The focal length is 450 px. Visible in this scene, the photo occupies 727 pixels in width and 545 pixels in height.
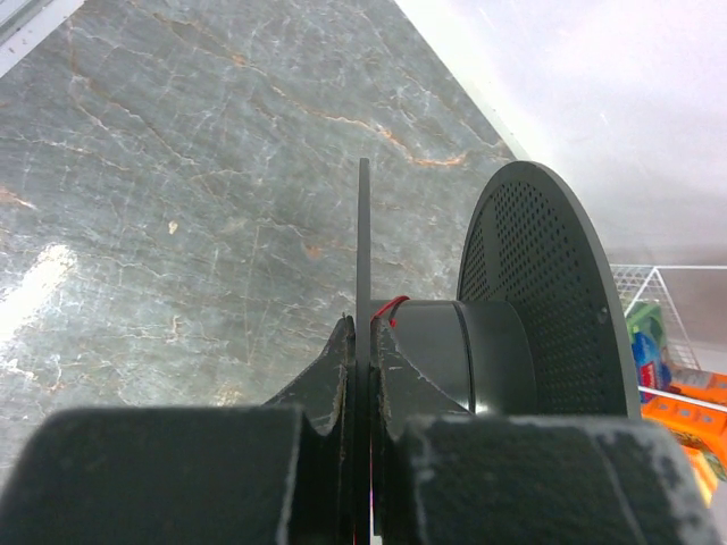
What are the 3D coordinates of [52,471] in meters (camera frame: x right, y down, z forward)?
(-0.022, 0.014, 0.031)

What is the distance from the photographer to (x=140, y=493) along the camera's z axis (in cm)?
3.0

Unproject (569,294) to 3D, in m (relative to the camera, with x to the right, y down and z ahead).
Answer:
(0.067, 0.007, 0.150)

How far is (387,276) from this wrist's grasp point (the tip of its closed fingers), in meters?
0.326

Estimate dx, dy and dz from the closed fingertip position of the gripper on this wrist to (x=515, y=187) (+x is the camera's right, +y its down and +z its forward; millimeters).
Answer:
(64, -56, 39)

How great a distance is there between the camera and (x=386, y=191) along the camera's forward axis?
0.470 m

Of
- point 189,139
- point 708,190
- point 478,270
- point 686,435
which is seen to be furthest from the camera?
point 686,435

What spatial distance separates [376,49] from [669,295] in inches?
19.84

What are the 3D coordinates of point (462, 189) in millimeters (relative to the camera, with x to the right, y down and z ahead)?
(108, -99, 522)

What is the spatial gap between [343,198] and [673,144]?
1.167 feet

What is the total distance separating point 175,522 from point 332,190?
422mm

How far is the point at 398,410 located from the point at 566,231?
103mm

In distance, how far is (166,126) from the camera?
14.31 inches

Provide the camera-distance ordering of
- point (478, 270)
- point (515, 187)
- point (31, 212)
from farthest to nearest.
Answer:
point (31, 212) > point (478, 270) > point (515, 187)

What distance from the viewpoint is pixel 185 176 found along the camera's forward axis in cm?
37.2

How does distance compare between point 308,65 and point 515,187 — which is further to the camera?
point 308,65

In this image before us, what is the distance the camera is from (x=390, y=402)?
8.2 cm

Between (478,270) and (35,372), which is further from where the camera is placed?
(35,372)

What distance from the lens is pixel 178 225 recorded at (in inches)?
14.59

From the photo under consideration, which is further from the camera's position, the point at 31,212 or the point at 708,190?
the point at 708,190

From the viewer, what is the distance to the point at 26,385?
0.323 m

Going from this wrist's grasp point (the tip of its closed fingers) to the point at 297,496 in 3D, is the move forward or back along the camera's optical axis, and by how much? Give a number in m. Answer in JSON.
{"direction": "back", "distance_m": 0.111}

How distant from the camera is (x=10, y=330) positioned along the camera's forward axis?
31.8 centimetres

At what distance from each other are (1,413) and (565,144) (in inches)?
24.14

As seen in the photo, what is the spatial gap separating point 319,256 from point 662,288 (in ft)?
1.585

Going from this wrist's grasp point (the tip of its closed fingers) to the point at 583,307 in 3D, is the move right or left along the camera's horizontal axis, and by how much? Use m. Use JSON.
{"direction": "right", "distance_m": 0.071}

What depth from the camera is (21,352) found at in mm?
321
